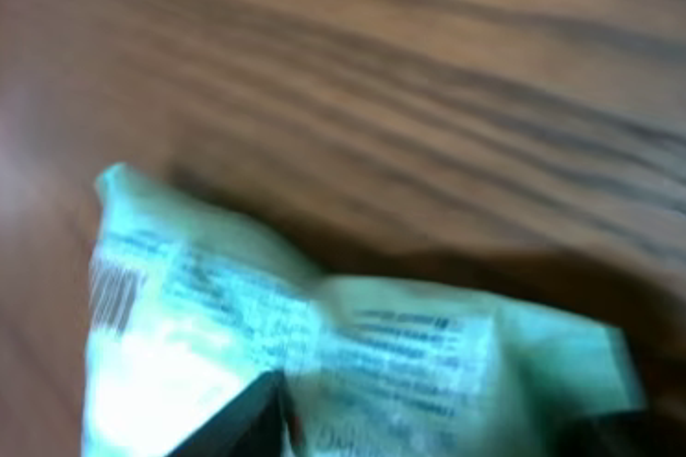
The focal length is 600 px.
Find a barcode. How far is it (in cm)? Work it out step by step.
Pixel: (118, 281)
Opposite edges: (109, 327), (118, 265)
Size in the image = sqrt((118 - 109)**2 + (327 - 265)**2) = 63 px
True size ~ 1.2 cm
Distance = focal length * true size / size in the image = 600 * 1.2 / 63 = 11.4 cm
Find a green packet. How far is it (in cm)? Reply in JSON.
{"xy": [441, 374], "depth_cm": 7.9}
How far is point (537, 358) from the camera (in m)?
0.080
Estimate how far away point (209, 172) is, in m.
0.141
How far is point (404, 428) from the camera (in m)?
0.080
